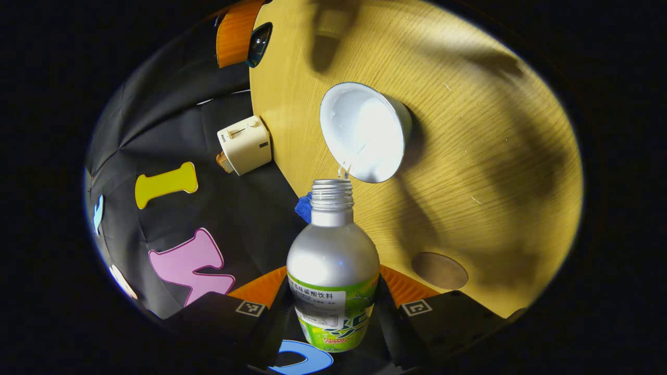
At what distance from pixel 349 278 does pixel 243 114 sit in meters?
0.747

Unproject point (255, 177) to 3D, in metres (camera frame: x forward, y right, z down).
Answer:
(0.515, -0.261, -0.046)

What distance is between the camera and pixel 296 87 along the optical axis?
0.752 ft

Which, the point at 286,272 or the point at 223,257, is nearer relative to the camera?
the point at 286,272

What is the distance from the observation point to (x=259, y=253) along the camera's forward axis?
39.6cm

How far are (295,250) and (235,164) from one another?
0.457 metres

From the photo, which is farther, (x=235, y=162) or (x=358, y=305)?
(x=235, y=162)

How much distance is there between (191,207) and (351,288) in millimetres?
549

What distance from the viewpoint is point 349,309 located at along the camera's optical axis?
0.067 metres

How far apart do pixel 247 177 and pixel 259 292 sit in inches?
20.02

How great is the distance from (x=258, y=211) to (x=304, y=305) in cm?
44.1

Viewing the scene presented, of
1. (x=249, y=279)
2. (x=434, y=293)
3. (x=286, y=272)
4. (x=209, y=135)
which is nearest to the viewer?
(x=434, y=293)

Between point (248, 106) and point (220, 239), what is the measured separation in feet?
1.998

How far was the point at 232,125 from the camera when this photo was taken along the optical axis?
1.246 ft

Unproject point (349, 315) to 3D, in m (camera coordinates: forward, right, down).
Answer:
(0.068, 0.010, 0.080)

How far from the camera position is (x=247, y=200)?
468mm

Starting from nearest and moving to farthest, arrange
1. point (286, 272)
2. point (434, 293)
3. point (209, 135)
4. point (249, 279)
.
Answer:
point (434, 293) → point (286, 272) → point (249, 279) → point (209, 135)

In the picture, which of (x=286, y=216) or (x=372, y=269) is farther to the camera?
(x=286, y=216)

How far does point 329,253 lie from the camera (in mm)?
74

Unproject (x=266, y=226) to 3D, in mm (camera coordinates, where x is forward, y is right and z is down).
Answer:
(445, -194, 122)

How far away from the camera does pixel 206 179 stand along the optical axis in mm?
439

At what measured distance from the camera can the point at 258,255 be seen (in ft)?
1.281

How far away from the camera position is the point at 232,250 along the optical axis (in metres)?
0.368
